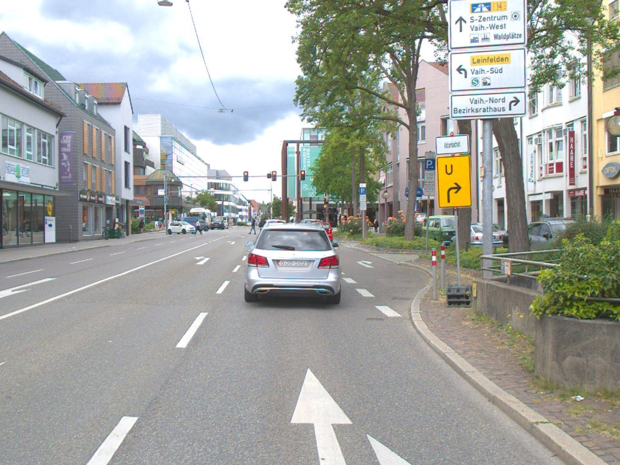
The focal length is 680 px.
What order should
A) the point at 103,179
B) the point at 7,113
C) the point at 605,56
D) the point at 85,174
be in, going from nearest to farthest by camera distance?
the point at 605,56, the point at 7,113, the point at 85,174, the point at 103,179

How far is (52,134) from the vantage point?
42098 mm

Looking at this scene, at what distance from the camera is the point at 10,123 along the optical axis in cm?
3540

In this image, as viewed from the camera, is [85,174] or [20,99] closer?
[20,99]

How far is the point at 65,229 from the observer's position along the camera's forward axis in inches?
1856

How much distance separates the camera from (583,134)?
40211 millimetres

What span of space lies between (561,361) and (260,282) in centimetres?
643

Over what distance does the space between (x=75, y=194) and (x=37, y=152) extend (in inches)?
309

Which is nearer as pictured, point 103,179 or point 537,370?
point 537,370

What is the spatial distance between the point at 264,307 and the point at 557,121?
35.3 m

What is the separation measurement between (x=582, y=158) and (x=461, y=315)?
32423 millimetres

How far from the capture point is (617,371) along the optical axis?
594cm

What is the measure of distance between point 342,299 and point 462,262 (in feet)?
27.5

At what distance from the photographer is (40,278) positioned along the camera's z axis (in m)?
17.8

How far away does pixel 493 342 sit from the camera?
8.57 metres

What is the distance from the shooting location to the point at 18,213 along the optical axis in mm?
36740

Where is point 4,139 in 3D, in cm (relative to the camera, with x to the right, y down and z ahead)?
(-1556, -452, 3435)

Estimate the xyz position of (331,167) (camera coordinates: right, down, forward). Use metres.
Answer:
(1.95, -5.52, 61.45)

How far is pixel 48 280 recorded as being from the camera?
1696cm

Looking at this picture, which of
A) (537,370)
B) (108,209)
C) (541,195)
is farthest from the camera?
(108,209)

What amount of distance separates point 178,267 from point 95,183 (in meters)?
32.9

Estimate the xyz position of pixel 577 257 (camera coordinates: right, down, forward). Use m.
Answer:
(2.44, 0.22, 6.31)

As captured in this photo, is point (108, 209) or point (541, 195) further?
point (108, 209)
